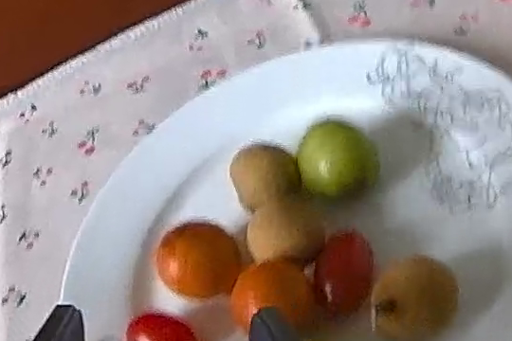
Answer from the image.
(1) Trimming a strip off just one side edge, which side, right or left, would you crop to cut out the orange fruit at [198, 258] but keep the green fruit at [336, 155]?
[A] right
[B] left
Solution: B
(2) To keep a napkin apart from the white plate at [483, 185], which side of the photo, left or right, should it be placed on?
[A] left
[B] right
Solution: A
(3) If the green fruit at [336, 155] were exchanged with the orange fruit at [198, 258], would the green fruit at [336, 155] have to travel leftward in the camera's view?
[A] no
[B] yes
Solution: B
